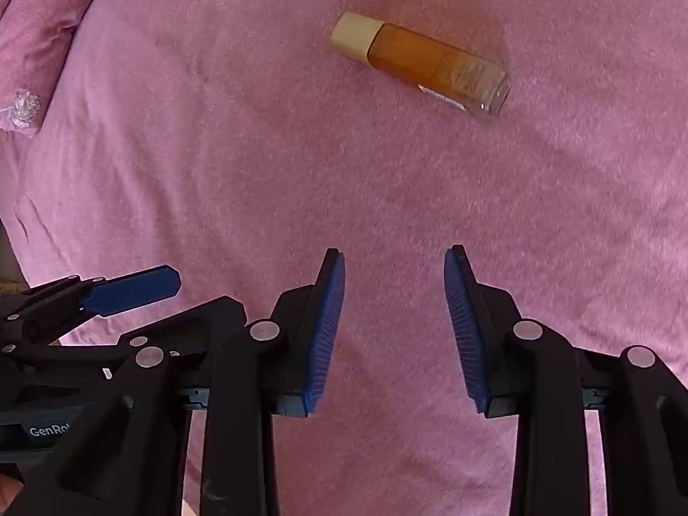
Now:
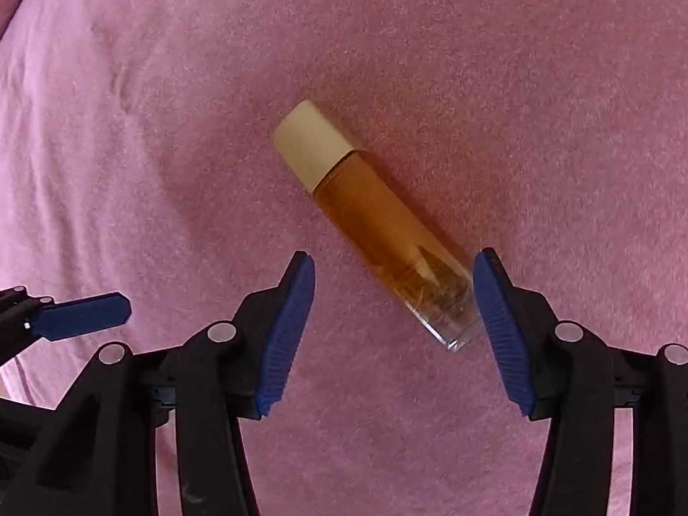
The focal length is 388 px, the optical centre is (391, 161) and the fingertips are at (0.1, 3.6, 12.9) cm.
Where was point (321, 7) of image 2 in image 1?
out of view
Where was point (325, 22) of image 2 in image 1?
out of view
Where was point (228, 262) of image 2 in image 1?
[314, 142]
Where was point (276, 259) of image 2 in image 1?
[351, 128]
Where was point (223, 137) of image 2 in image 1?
[292, 63]
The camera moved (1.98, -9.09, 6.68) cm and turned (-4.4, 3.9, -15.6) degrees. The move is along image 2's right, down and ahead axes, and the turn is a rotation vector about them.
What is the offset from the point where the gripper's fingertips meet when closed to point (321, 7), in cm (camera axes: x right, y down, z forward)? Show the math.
In image 1: out of view, so can't triangulate
Depth by eye: about 16.7 cm
Right of the camera: about -3.2 cm
Down from the camera: about -7.1 cm
From the fingertips = (right, down, depth) - fingertips = (-3.2, -7.1, 16.7) - (0.1, 3.6, 12.9) = (-3.3, -10.7, 3.8) cm
Is that point where the fingertips would close? no
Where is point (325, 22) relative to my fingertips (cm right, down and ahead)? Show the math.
In image 1: out of view, so can't triangulate
Depth by eye: about 16.6 cm
Right of the camera: about -3.0 cm
Down from the camera: about -6.3 cm
From the fingertips = (right, down, depth) - fingertips = (-3.0, -6.3, 16.6) - (0.1, 3.6, 12.9) = (-3.1, -9.9, 3.7) cm
Is that point where the fingertips would close? no
